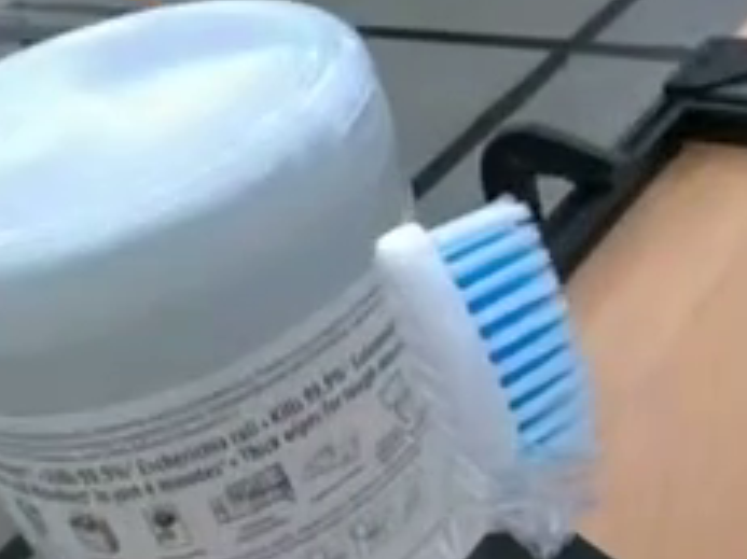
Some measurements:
1. Quick check: width of the toothbrush at (467,273)?
Approx. 1.5 centimeters
2. Estimate how far from the lens the toothbrush at (467,273) is.
Approx. 10.4 centimeters
3. Measure longest side of the toothbrush at (467,273).
Approx. 2.6 centimeters
